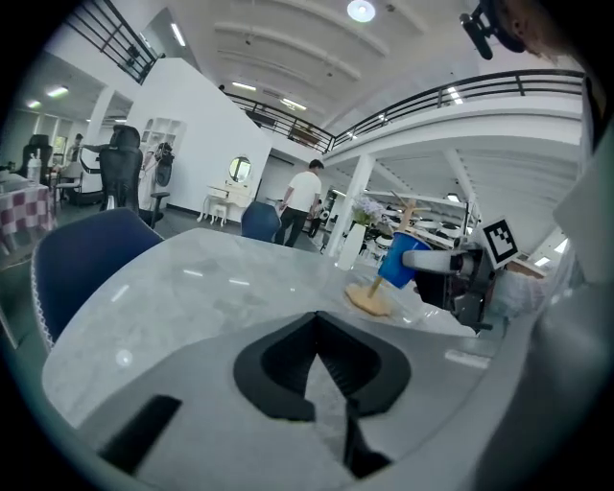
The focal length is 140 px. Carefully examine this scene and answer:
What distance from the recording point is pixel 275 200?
4.833 meters

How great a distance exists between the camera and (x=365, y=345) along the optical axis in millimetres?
62

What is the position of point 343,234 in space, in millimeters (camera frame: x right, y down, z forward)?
(649, -162, 2831)

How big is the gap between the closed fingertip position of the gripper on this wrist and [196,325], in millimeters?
198

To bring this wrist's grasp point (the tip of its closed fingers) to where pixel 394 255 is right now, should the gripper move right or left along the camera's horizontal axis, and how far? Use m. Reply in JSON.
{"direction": "right", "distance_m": 0.120}

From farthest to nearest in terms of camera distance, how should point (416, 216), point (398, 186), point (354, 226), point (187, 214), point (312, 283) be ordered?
point (398, 186)
point (187, 214)
point (416, 216)
point (354, 226)
point (312, 283)

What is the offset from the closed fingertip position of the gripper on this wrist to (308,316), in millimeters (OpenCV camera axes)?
(-10, 0, -13)

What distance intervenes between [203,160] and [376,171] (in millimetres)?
3884

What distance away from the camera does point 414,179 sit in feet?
10.111

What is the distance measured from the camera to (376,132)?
7.219ft

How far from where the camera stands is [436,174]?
231.8 cm

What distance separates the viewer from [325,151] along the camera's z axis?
4395mm

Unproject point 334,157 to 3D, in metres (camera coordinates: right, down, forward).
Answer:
(0.669, -2.470, 3.831)

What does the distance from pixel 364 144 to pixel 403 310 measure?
3.328 metres

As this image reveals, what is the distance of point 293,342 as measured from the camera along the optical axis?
7.6 cm

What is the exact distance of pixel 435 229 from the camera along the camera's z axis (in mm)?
1432

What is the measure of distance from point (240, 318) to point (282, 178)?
5.143m

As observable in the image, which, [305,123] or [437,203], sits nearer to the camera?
[437,203]

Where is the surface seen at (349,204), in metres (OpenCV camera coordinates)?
(0.771, -0.762, 2.804)

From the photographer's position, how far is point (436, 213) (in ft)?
5.751

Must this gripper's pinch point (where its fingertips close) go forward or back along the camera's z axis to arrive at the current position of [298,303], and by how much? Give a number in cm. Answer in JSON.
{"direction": "forward", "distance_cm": 20.3}

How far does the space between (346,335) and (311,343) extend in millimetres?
36

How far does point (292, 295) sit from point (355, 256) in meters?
0.386

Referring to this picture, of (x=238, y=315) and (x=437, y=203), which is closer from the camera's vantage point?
(x=238, y=315)

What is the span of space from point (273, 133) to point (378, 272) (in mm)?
4896

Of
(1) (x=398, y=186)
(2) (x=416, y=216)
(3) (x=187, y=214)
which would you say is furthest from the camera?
(1) (x=398, y=186)

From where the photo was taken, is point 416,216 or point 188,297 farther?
point 416,216
